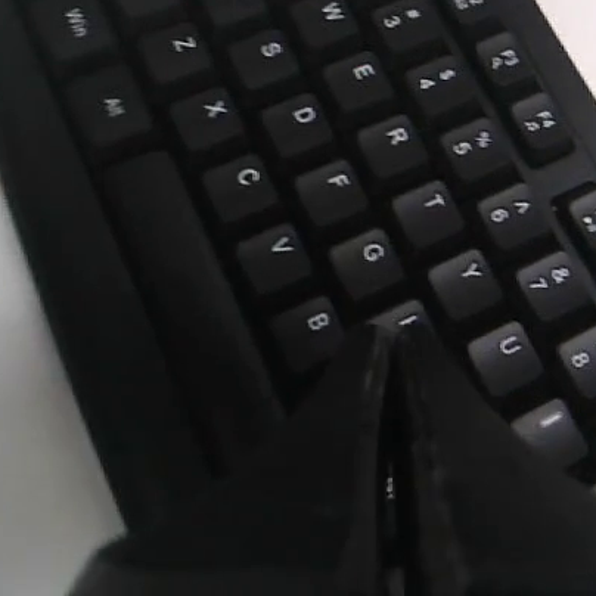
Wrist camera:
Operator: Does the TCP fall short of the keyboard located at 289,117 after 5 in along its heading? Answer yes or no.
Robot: no
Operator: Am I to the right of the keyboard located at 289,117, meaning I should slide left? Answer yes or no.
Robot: yes
